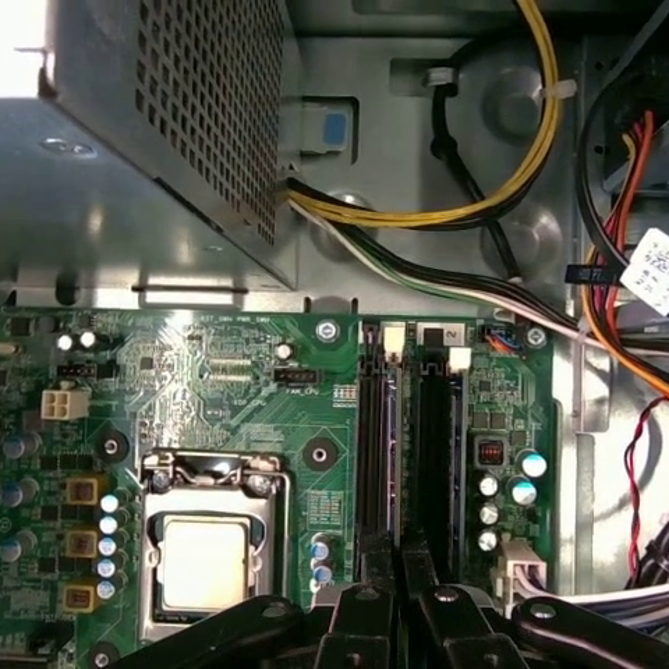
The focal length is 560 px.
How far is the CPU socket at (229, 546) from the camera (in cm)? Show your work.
Actual size ~ 5.1 cm
Edges: (141, 545), (289, 547)
Apparent size = sqrt((289 - 141)**2 + (547 - 545)**2) = 148 px
Depth = focal length * actual size / apparent size = 560 * 5.1 / 148 = 19.3 cm
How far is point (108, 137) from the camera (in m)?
0.068
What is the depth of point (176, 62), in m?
0.089
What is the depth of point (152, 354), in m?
0.198
